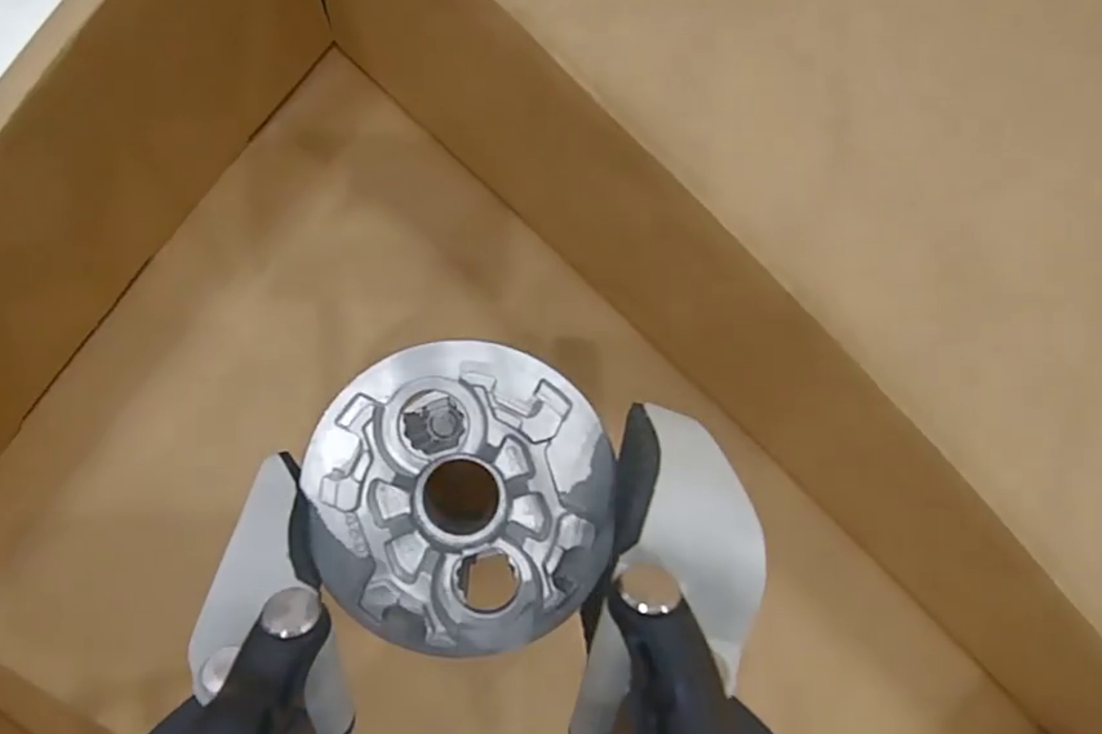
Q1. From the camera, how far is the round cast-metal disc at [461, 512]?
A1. ~11.3 cm

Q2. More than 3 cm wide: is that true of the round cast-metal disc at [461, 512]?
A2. yes

